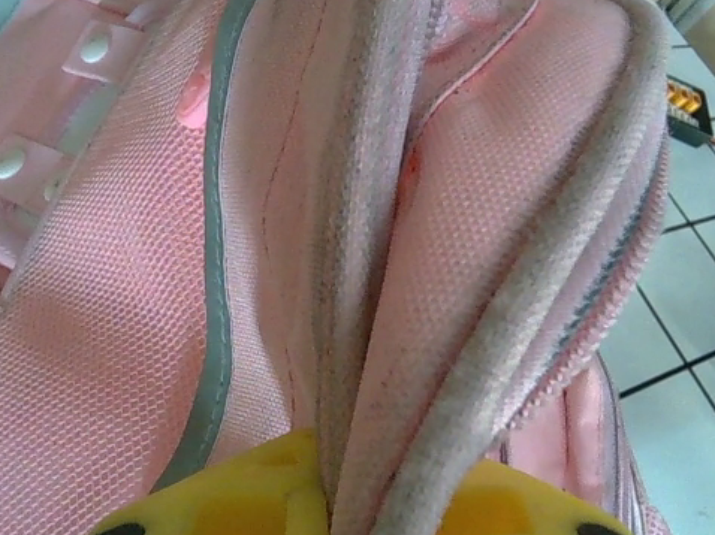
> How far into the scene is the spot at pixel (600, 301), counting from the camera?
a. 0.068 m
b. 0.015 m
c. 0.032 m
a.
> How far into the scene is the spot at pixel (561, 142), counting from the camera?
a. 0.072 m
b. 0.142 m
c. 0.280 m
a.
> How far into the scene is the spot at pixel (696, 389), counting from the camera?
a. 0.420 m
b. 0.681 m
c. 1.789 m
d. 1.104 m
a.
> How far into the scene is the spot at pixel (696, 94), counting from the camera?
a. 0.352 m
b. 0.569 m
b.
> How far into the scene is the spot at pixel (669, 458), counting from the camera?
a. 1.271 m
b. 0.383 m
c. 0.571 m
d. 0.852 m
b.
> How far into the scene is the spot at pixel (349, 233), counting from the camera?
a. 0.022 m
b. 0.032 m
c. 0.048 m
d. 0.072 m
d.
